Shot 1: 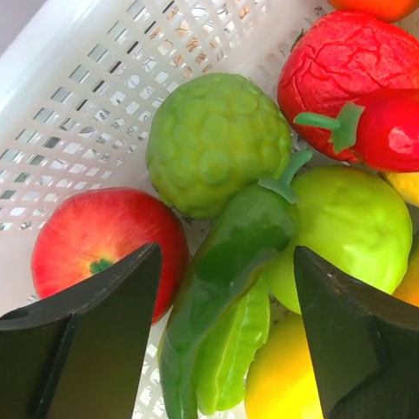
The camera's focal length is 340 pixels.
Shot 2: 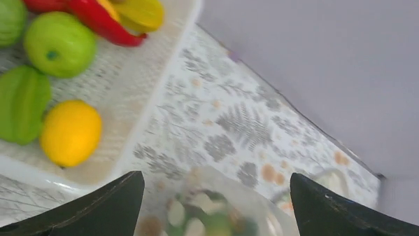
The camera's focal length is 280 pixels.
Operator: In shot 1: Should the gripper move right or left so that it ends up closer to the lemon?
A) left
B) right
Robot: B
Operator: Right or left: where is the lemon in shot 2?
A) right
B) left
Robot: B
